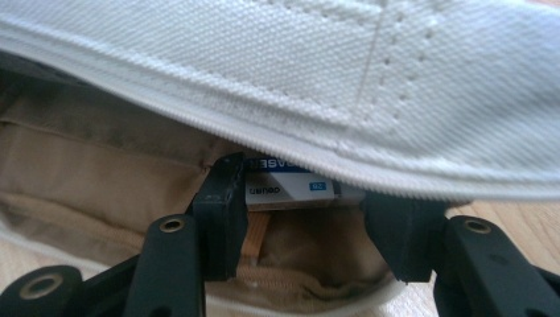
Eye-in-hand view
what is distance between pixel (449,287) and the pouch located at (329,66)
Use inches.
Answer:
Approx. 2.2 inches.
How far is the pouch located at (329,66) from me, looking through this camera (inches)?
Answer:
Approx. 2.2 inches.
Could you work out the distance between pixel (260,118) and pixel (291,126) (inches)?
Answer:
Approx. 0.3 inches.
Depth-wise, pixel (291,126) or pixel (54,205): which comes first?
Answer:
Pixel (291,126).
